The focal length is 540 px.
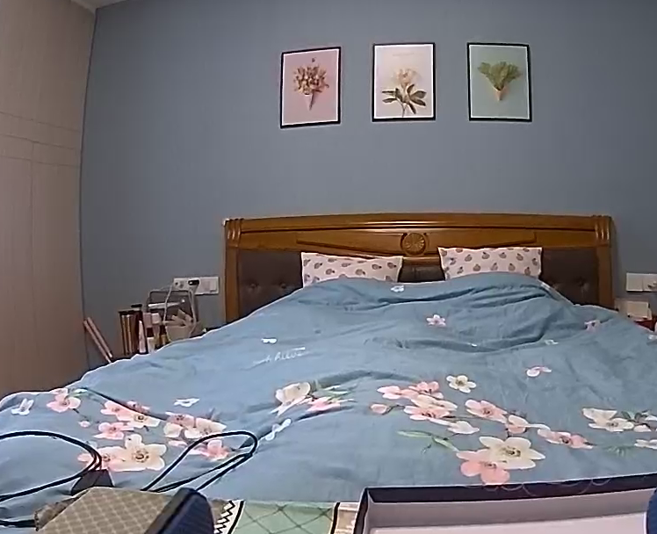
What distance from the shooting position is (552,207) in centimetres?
237.1

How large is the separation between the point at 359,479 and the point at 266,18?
101.74 inches

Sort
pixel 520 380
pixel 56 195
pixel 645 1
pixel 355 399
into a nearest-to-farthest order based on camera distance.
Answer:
1. pixel 355 399
2. pixel 520 380
3. pixel 645 1
4. pixel 56 195

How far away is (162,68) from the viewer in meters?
2.76

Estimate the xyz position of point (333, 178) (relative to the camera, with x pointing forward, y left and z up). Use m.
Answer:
(2.579, -0.016, 0.423)

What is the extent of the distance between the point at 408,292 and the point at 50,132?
207.3 centimetres

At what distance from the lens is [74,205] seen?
2818 millimetres

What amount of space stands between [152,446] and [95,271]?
2.28m

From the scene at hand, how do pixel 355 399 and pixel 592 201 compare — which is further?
pixel 592 201

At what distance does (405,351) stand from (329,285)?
37.86 inches

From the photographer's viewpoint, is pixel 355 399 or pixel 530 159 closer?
pixel 355 399

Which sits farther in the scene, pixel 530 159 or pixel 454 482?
pixel 530 159

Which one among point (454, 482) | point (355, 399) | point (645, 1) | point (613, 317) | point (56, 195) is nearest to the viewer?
point (454, 482)

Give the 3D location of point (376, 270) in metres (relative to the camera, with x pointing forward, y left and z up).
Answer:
(2.311, -0.204, -0.013)

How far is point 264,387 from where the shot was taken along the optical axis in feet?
3.62

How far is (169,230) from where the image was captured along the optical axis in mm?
2768

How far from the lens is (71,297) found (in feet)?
9.15

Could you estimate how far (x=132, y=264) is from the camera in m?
2.82

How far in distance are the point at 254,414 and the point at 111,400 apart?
352 mm

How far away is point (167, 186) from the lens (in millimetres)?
2763

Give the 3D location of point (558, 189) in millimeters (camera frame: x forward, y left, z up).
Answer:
(2363, -1058, 387)

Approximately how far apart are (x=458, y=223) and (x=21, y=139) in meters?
2.20

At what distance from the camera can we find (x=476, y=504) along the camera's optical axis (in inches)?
15.42
